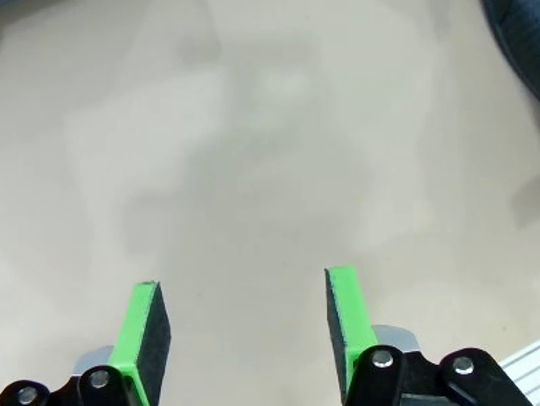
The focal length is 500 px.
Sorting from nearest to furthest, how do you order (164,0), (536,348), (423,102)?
(164,0)
(423,102)
(536,348)

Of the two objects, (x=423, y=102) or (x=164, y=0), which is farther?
(x=423, y=102)

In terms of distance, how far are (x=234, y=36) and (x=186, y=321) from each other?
0.187 meters

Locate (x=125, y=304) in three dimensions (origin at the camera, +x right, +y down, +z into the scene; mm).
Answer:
(-96, 69, 321)

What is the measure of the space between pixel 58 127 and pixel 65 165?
0.025m

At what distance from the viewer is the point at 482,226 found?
328mm

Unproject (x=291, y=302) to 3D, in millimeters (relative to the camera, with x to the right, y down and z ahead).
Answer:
(15, 66, 328)

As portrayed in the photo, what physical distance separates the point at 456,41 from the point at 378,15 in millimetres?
57

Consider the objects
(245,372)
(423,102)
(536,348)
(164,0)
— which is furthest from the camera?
(536,348)

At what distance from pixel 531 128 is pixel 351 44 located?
0.144 meters

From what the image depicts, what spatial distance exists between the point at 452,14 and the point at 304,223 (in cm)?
16.9

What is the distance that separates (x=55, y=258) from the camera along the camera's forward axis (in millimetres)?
310

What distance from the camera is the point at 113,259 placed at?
313 millimetres

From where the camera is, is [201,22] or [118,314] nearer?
[201,22]

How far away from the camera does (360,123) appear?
0.307 meters

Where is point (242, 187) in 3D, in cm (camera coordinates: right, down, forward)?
(-1.7, -0.9, 31.0)

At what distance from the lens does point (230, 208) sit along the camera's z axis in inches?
12.28

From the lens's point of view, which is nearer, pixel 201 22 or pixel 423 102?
pixel 201 22

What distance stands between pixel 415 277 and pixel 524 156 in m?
0.115

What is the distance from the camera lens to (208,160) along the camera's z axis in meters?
0.305

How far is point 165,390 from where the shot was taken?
0.337 meters

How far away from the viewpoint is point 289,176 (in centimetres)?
31.1

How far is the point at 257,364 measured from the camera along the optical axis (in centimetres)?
33.6
